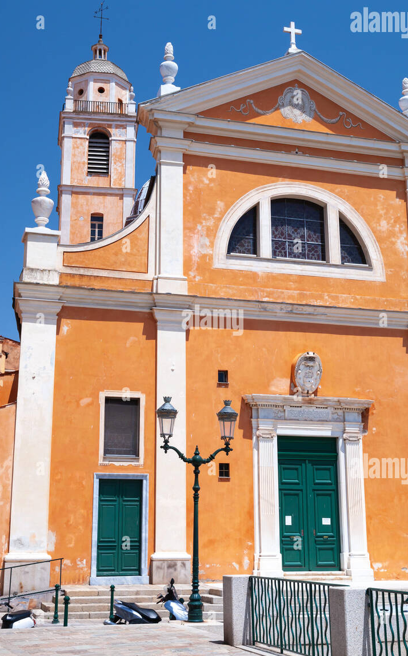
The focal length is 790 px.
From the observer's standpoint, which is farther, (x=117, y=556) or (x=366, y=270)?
(x=366, y=270)

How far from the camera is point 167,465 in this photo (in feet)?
57.0

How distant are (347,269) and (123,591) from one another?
9.57 m

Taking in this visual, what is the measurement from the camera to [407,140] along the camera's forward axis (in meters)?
21.2

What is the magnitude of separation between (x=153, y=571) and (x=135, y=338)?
5.12 m

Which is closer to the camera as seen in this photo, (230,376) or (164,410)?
(164,410)

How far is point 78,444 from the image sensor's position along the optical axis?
668 inches

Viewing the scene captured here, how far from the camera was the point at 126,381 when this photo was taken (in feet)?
58.0

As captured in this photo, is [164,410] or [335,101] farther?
[335,101]

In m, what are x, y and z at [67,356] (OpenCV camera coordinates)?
(-3.01, 0.63, 17.37)

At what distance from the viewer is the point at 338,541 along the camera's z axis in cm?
1830

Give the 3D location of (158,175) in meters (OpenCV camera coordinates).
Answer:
(-1.10, -3.69, 19.20)

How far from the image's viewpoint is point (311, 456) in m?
18.6

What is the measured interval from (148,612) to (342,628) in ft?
23.2

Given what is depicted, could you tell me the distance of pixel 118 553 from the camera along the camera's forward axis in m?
16.7

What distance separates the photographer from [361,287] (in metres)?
20.0

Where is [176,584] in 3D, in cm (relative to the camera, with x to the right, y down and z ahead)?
(-59, 542, 1658)

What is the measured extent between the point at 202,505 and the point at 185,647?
7.31 m

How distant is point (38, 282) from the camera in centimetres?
1746

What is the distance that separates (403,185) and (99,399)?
10108 millimetres

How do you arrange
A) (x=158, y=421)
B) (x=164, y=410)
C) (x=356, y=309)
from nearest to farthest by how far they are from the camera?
(x=164, y=410), (x=158, y=421), (x=356, y=309)

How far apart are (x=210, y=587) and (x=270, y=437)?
3.69 m

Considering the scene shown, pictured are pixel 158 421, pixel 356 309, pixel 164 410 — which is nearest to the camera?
pixel 164 410
